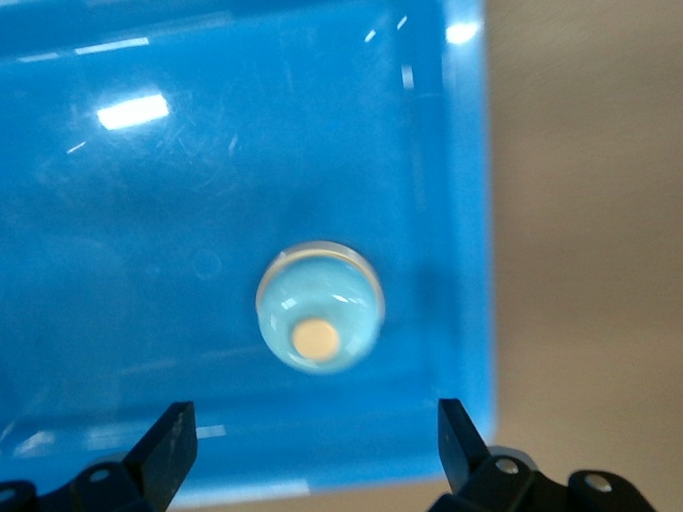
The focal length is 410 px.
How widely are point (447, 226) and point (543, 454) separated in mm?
174

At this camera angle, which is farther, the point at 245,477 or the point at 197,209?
the point at 245,477

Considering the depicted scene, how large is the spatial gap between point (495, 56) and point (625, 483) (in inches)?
6.51

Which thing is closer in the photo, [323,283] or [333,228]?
[323,283]

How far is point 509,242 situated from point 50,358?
0.850 feet

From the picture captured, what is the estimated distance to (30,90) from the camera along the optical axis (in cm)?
18.4

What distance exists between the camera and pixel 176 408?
5.53 inches

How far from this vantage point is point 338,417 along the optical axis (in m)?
0.239

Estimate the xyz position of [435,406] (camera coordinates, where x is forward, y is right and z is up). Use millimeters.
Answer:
(230, 51, -84)

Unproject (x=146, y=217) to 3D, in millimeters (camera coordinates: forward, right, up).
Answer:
(204, -98, 20)

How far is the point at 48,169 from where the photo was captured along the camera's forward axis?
19.6cm

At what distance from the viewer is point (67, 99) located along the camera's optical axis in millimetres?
185

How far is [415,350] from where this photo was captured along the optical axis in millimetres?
226

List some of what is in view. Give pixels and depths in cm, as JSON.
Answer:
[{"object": "blue bell", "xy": [320, 318], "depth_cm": 18.0}]

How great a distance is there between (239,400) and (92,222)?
0.125 m

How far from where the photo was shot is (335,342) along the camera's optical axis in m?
0.181

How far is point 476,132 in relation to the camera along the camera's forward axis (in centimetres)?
16.2

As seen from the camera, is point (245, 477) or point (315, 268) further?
point (245, 477)
